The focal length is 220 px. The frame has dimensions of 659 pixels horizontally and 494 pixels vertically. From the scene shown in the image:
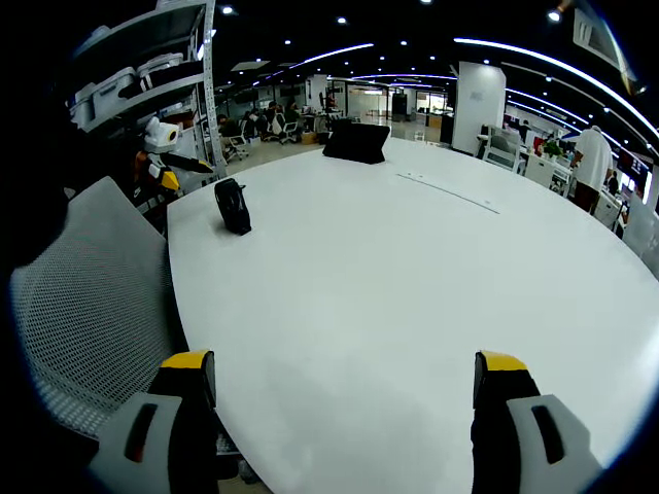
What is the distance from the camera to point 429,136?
4.685 metres

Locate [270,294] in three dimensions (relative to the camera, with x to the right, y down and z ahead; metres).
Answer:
(-0.080, 0.050, 0.250)

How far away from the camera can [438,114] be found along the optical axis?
4.604m

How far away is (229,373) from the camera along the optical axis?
16.9 cm

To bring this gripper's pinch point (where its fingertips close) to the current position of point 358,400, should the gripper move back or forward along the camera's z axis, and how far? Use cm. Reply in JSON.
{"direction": "forward", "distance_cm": 2.7}

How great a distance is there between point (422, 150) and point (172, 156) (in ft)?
3.106

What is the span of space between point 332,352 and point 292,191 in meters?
0.395

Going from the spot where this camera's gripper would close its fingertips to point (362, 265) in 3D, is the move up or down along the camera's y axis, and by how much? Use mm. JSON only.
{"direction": "up", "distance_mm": 46}

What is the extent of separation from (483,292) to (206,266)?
396 millimetres

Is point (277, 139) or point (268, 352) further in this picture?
point (277, 139)

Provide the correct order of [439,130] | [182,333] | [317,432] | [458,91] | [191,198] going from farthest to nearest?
[439,130]
[458,91]
[191,198]
[182,333]
[317,432]

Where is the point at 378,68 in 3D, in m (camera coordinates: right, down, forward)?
(1.226, -5.508, 4.695)

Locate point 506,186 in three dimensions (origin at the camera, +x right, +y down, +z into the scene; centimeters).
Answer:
(57.3, -22.6, 55.4)

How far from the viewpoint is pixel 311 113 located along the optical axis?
14.280 ft

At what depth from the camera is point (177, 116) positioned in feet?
2.785

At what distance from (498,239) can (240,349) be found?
1.424ft

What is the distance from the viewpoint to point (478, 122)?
11.570 feet

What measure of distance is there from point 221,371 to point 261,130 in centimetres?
544.4

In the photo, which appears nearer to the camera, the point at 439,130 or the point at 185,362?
the point at 185,362

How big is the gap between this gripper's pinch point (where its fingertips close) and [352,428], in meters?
0.078

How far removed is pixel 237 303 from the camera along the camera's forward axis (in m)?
0.238

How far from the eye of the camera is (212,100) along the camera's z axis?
0.782 m

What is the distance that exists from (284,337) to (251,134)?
537.3cm

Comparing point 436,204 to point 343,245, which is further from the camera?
point 436,204

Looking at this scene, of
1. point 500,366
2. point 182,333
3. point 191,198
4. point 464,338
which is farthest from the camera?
point 191,198

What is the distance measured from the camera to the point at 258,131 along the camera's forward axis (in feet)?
14.367

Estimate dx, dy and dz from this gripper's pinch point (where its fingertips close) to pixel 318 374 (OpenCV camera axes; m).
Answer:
(-0.021, 0.046, 0.048)
